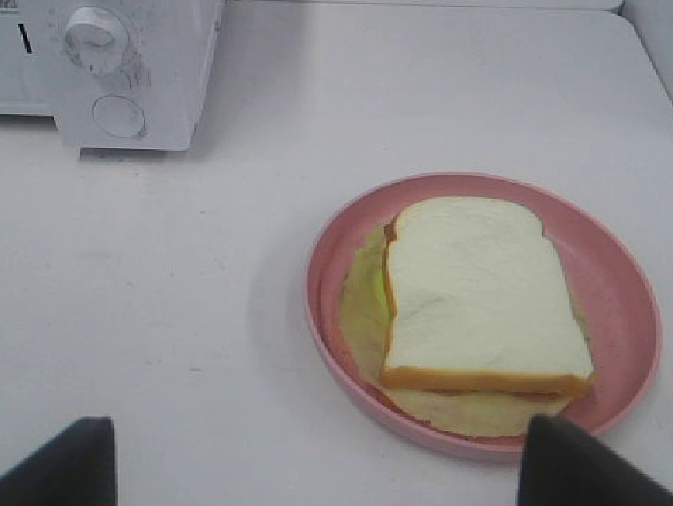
**In a selfie-style mirrored version of this photo, is the pink plate at <610, 286> on the left side?
A. no B. yes**
B.

**Is a rightward sweep from the image centre the one that risks meeting the white microwave at <106, 54>?
A. yes B. no**
B.

**Which half of the photo would you search to find the round button at <118, 117>, right or left?
A. right B. left**
B.

